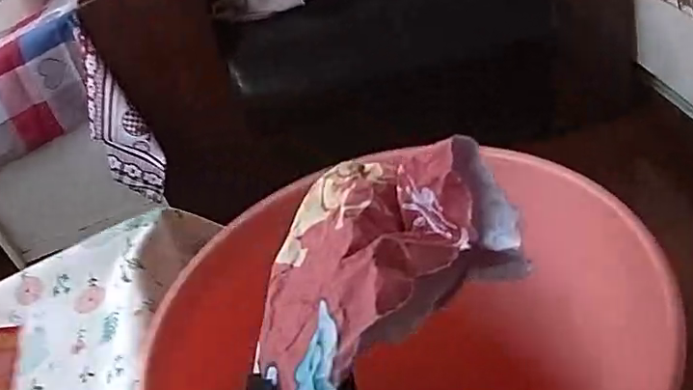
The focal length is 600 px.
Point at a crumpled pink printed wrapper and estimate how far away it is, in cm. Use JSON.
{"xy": [391, 258], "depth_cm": 11.1}
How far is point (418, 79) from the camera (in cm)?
93.7
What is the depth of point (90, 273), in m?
0.38
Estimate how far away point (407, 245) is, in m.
0.11
